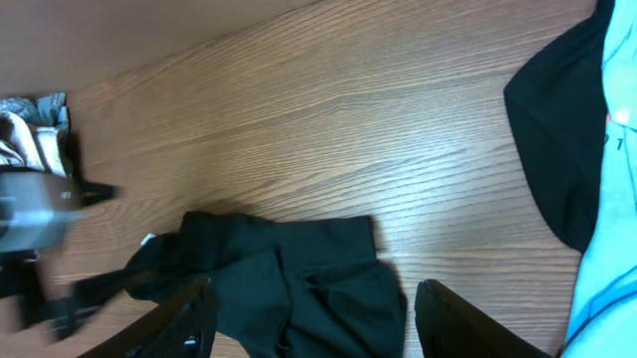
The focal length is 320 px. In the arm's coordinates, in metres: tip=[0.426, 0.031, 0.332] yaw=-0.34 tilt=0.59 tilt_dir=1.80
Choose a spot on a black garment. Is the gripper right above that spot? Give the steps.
Black garment: at (553, 90)
Going straight down, the gripper lands at: (405, 220)
Gap right in the picture ≈ 0.162 m
Gap up in the picture ≈ 0.150 m
Picture right, in the arm's axes = (cos(yaw), sin(yaw)) = (cos(-0.34), sin(-0.34)) = (0.943, -0.333)
Picture up, in the arm's axes = (-sin(yaw), cos(yaw)) = (0.333, 0.943)
Move = gap right × picture right + gap up × picture up = 0.162 × (0.943, -0.333) + 0.150 × (0.333, 0.943) = (0.203, 0.088) m
Goal = tip + move = (0.426, 0.031) + (0.203, 0.088) = (0.629, 0.119) m
Distance to move = √(0.203² + 0.088²) = 0.221 m
Lined up (within 0.02 m)? 0.221 ≥ 0.02, so no
